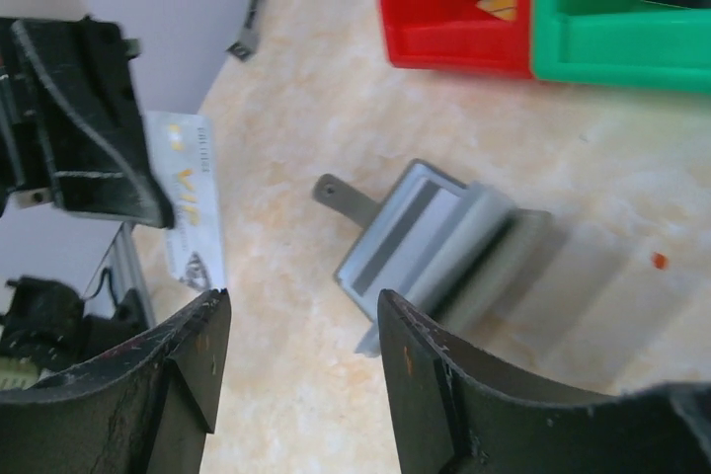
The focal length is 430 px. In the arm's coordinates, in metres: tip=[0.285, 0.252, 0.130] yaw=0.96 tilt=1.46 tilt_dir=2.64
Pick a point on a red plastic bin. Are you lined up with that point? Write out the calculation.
Red plastic bin: at (443, 35)
Going straight down, the gripper lands at: (469, 365)
Error right in the picture ≈ 0.048 m, after correcting for the viewing angle (in raw pixels, the point is left of the landing spot)
Error up in the picture ≈ 0.183 m
Picture right, in the arm's axes = (cos(yaw), sin(yaw)) = (cos(0.96), sin(0.96)) = (0.574, 0.819)
Picture up, in the arm's axes = (-sin(yaw), cos(yaw)) = (-0.819, 0.574)
Move = error right × picture right + error up × picture up = 0.048 × (0.574, 0.819) + 0.183 × (-0.819, 0.574) = (-0.122, 0.144) m
Target = tip + move = (0.285, 0.252) + (-0.122, 0.144) = (0.163, 0.396) m
Distance to move = √((-0.122)² + 0.144²) = 0.189 m
Lined up (within 0.02 m)? 0.189 ≥ 0.02, so no
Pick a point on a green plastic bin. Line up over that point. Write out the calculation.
Green plastic bin: at (636, 43)
Going straight down, the gripper lands at: (469, 365)
Error right in the picture ≈ 0.121 m
Error up in the picture ≈ 0.099 m
Picture right, in the arm's axes = (cos(yaw), sin(yaw)) = (cos(0.96), sin(0.96)) = (0.574, 0.819)
Picture up, in the arm's axes = (-sin(yaw), cos(yaw)) = (-0.819, 0.574)
Move = error right × picture right + error up × picture up = 0.121 × (0.574, 0.819) + 0.099 × (-0.819, 0.574) = (-0.012, 0.156) m
Target = tip + move = (0.285, 0.252) + (-0.012, 0.156) = (0.273, 0.408) m
Distance to move = √((-0.012)² + 0.156²) = 0.156 m
Lined up before the move (within 0.02 m)? 0.156 ≥ 0.02, so no
